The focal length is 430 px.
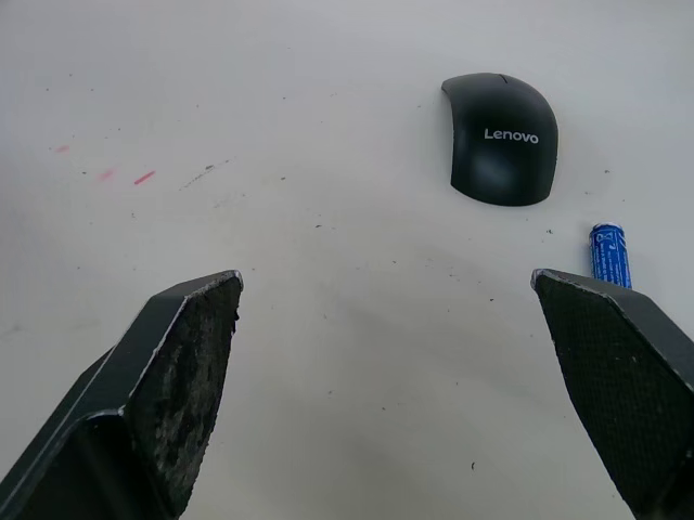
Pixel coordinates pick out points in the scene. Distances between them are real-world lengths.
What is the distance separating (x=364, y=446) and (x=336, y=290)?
0.063 metres

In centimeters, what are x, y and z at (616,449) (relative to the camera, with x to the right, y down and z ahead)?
(4.6, 3.3, 7.1)

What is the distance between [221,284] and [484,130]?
6.36 inches

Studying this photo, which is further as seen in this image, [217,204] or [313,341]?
[217,204]

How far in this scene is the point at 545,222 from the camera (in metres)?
0.194

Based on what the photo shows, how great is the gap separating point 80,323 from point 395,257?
126 millimetres

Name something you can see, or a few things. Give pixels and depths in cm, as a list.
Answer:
- battery (608, 251): 17.8 cm

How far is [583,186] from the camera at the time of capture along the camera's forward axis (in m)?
0.210

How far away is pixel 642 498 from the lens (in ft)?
0.213

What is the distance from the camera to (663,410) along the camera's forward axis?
60 millimetres

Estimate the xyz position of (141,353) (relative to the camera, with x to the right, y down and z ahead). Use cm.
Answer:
(-3.0, 1.4, 6.1)

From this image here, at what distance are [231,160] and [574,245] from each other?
0.557ft

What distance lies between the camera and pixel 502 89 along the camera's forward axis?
22.0cm

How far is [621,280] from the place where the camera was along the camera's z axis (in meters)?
0.168

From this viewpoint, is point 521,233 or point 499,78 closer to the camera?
point 521,233

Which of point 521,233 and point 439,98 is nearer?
point 521,233

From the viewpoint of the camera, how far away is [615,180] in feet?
0.695

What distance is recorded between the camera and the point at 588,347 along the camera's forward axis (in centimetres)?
7.9
